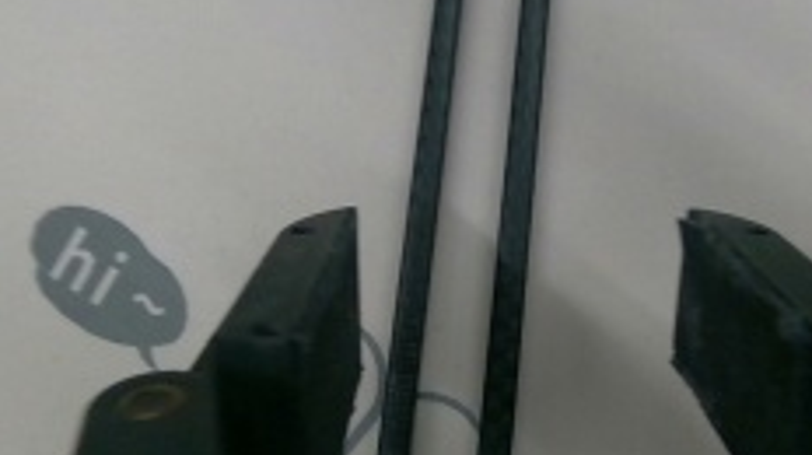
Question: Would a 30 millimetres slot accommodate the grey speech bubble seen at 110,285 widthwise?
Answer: Yes

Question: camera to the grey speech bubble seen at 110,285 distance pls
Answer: 0.132 metres

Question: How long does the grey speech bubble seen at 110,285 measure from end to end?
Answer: 0.031 metres

